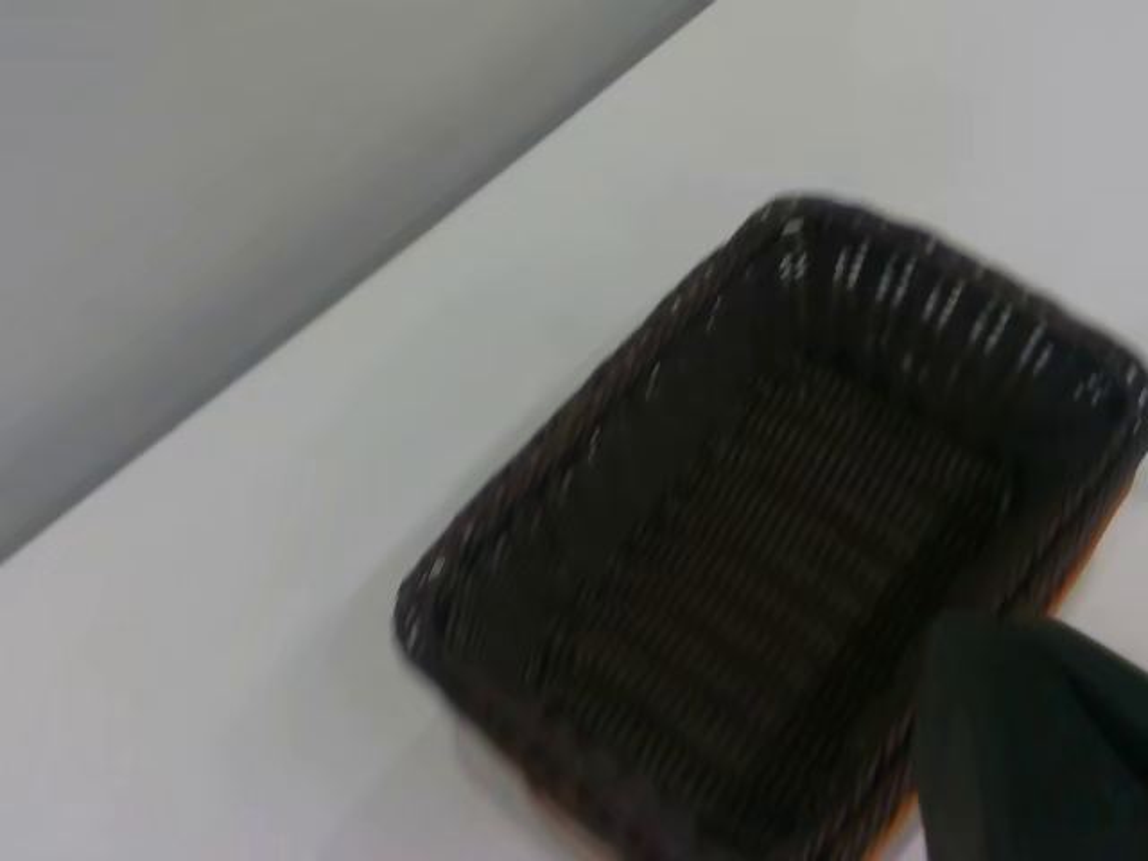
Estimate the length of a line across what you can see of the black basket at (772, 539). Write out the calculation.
Real size ≈ 30.9 cm
Edges: (565, 813), (987, 266)
Size in the image = sqrt((987 - 565)^2 + (813 - 266)^2) = 691 px
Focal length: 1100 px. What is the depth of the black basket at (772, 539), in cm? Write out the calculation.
Depth = focal length * real size / size in the image = 1100 * 30.9 / 691 = 49.2 cm
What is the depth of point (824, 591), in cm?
52.4
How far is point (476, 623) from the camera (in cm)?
49.8
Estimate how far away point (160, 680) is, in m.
0.564
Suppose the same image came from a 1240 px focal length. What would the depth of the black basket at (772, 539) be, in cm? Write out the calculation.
Depth = focal length * real size / size in the image = 1240 * 30.9 / 691 = 55.5 cm
